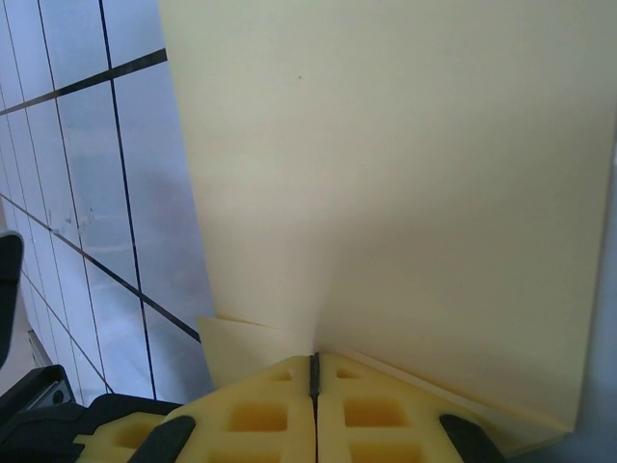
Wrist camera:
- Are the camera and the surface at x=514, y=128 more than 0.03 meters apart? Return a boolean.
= True
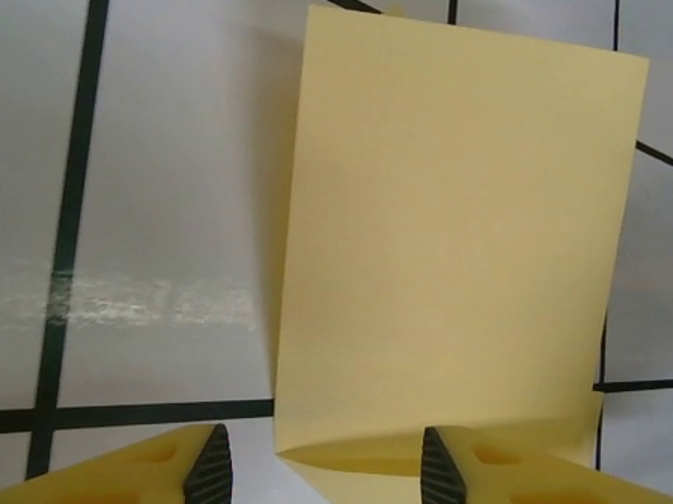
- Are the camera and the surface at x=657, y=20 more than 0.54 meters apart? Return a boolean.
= False
